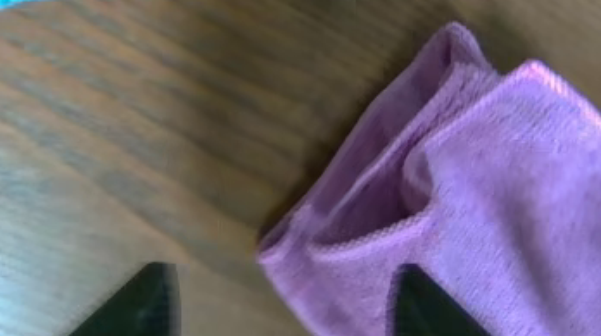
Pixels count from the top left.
Operator: State the distance between the gripper fingertips and the cloth at pixel (482, 185). Give it in meters. Just the number.
Robot: 0.123
